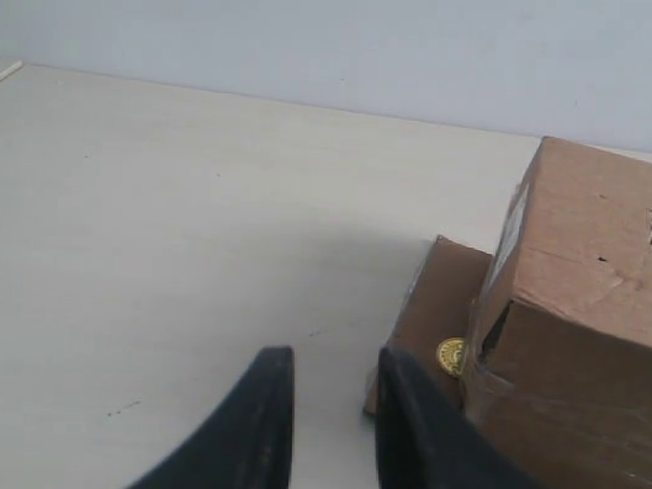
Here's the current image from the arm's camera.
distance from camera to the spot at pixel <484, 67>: 63.1 cm
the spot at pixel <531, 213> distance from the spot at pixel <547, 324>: 8.1 cm
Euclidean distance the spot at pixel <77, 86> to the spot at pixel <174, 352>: 40.3 cm
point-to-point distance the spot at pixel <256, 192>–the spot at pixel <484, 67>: 29.1 cm
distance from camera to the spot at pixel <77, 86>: 64.5 cm
